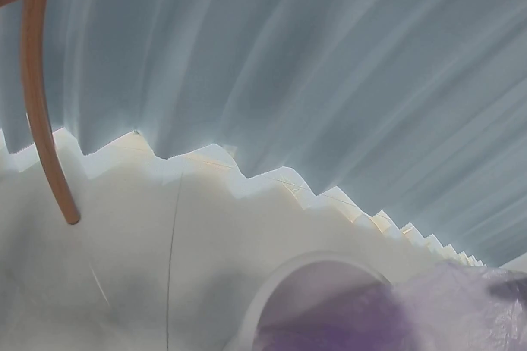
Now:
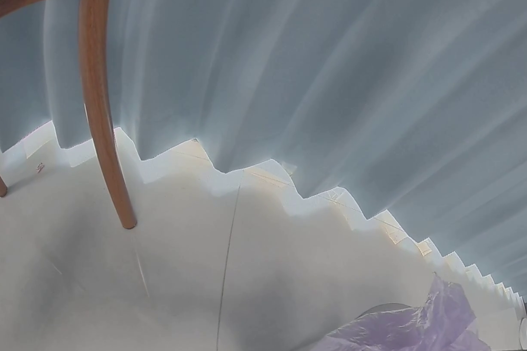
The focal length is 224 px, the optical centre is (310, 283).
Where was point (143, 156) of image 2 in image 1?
[85, 152]
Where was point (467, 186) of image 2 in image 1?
[413, 154]
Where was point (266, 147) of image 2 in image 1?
[205, 131]
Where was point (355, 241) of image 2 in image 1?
[307, 219]
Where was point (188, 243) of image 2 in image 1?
[132, 233]
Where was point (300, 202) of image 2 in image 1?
[245, 183]
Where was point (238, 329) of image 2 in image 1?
[189, 314]
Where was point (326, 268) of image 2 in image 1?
[277, 246]
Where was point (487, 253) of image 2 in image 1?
[445, 222]
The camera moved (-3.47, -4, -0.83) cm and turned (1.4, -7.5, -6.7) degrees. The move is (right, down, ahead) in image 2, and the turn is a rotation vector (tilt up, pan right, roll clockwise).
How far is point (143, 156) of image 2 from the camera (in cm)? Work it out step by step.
Same point in image 1: (85, 152)
Lens distortion: too large to triangulate
Depth ≈ 33.2 cm
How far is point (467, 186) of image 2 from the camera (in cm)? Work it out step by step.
Same point in image 1: (413, 154)
Lens distortion: too large to triangulate
Depth ≈ 49.1 cm
